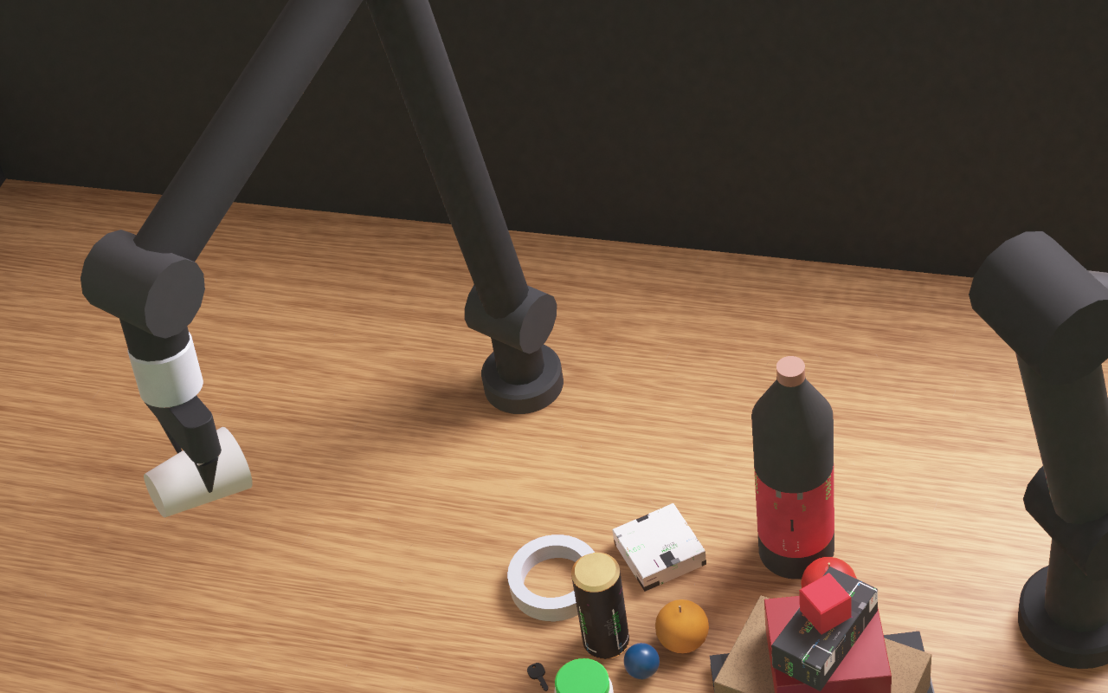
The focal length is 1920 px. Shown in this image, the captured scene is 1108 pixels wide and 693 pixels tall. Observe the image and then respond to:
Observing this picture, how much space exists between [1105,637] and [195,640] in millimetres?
1029

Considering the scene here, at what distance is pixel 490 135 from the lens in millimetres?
2556

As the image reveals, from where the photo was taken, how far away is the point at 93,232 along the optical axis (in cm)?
277.2

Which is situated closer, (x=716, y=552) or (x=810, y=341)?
(x=716, y=552)

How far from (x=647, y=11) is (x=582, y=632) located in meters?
0.758

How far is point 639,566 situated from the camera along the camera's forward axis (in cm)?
221.1

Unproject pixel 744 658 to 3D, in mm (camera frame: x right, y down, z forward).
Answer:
(203, 333, 2047)

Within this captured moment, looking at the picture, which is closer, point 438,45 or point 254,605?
point 438,45

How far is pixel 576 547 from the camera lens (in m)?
2.245

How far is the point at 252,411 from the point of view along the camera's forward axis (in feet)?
8.163

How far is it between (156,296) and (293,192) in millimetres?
984

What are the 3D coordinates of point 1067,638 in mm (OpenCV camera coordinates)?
(555, 315, 2070)

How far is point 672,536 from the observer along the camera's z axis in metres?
2.236

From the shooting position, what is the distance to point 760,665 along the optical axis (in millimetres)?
2038

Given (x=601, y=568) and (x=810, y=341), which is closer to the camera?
(x=601, y=568)

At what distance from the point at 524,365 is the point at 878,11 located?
0.608 meters

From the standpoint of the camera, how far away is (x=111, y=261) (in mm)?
1785

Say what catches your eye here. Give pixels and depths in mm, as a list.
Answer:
- cup [188, 484]: 1928 mm
- bottle [793, 472]: 2072 mm
